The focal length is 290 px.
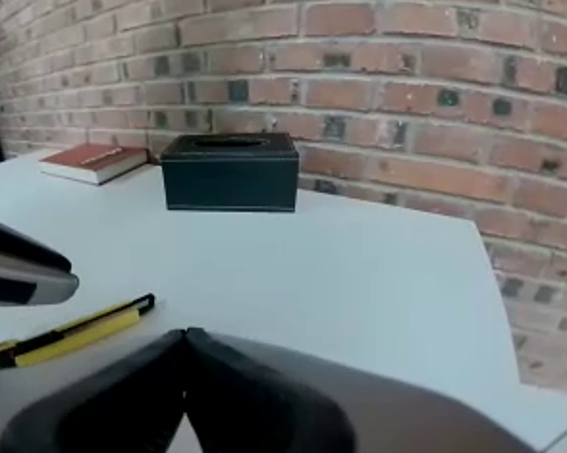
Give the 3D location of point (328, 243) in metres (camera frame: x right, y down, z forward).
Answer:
(0.059, 0.023, 0.393)

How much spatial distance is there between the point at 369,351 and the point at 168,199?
337mm

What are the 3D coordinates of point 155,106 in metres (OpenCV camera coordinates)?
(-0.271, -0.262, 0.556)

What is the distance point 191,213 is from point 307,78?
0.292 m

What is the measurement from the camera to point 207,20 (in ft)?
1.433

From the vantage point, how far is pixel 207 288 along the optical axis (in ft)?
0.992

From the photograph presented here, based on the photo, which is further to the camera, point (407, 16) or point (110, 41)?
point (110, 41)

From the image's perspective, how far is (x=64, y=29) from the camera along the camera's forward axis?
19.90 inches

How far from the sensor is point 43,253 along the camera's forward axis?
196 millimetres

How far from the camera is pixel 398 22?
0.376m

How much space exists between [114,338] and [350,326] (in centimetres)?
21.4

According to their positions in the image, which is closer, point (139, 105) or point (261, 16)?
point (261, 16)

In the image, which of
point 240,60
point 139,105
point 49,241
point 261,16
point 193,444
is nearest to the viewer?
point 193,444

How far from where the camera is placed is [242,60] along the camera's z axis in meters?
0.463

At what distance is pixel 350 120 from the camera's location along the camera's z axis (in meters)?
0.470

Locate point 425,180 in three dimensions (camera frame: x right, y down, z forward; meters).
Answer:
(0.235, -0.070, 0.482)

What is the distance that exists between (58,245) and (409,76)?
572 millimetres

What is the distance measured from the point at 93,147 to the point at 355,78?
0.631m

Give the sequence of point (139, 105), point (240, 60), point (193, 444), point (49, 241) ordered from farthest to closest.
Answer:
point (139, 105) > point (240, 60) > point (49, 241) > point (193, 444)

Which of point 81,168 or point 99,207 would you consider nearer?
point 99,207

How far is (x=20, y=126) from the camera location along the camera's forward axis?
2.446 feet

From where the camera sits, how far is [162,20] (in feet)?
1.479

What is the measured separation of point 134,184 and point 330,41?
1.456ft
